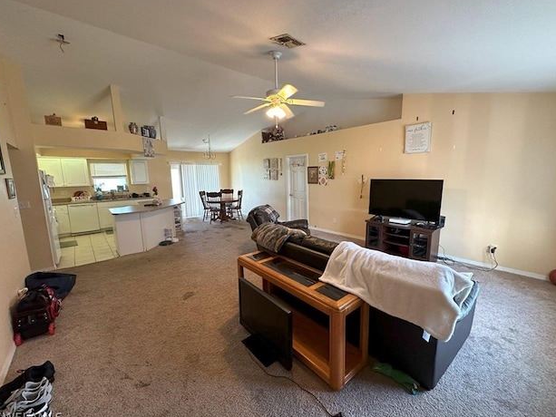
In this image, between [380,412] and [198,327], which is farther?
[198,327]

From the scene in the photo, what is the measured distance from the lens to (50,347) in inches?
82.1

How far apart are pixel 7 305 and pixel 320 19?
3.68 m

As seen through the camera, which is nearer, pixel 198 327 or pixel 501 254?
pixel 198 327

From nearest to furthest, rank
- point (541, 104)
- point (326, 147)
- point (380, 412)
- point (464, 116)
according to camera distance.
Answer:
1. point (380, 412)
2. point (541, 104)
3. point (464, 116)
4. point (326, 147)

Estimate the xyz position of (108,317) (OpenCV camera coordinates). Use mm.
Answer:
(-1768, 1142, 2487)

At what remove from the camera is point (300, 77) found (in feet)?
11.6

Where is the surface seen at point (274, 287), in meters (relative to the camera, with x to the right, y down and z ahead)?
(-0.04, 0.84, 2.49)

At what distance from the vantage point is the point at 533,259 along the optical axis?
3070 mm

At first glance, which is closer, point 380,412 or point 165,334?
point 380,412

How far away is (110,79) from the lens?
145 inches

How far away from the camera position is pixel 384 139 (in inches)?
171

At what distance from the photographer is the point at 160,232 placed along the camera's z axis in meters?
5.08

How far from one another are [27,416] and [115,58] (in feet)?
12.2

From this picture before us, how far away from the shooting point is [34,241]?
3.63 meters

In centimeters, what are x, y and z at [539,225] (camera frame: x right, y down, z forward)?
(341, 22, 301)

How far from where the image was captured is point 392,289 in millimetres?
1444

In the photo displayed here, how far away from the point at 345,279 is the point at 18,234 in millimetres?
3608

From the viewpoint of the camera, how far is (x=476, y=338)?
2011 mm

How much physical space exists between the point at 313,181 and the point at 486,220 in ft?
11.0

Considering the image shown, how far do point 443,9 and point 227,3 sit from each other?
158 centimetres

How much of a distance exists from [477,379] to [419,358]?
0.51 m

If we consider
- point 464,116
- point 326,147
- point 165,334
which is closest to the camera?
point 165,334
